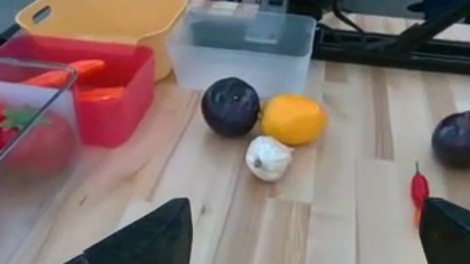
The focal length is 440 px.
Input: lateral delta fingertips to the garlic located at (267, 158)
Output: About 1.1 centimeters to the left, I think.
Input: What is the distance that the fingertips are from the yellow fruit located at (293, 122)?
Output: Approximately 36.8 centimeters.
Input: Measured only along the gripper's pointing direction, how far away from the fingertips is the garlic located at (267, 158)?
Output: 30.7 centimeters forward.
